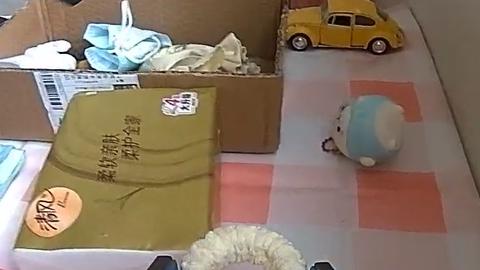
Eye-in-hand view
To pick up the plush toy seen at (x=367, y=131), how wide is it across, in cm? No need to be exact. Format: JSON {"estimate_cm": 5}
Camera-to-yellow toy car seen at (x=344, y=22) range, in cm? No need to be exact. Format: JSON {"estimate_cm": 46}
